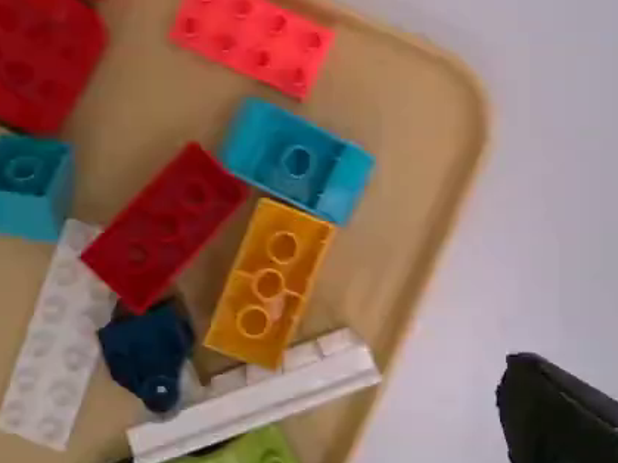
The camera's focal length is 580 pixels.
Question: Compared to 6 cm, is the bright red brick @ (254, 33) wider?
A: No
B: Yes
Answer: A

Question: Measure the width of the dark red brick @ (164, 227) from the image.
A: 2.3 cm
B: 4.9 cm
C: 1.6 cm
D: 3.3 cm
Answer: D

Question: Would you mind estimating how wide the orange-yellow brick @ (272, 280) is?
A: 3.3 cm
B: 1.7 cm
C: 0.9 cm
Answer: A

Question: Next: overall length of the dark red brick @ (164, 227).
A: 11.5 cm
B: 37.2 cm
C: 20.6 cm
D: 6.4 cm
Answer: D

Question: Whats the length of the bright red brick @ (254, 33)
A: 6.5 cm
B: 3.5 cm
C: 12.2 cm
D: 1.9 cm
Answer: A

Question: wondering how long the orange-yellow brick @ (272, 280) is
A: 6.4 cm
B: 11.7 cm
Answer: A

